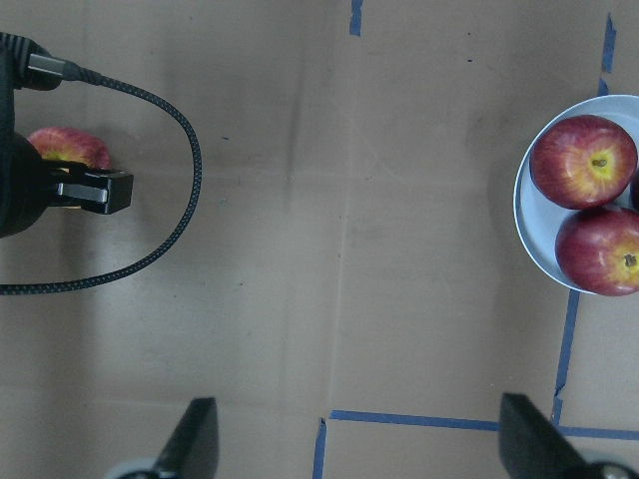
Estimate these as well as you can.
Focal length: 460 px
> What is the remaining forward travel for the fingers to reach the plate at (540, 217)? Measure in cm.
28.3 cm
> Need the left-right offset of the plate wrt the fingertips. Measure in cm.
right 19.1 cm
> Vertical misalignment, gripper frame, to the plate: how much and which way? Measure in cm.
up 5.1 cm
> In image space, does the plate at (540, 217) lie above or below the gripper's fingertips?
above
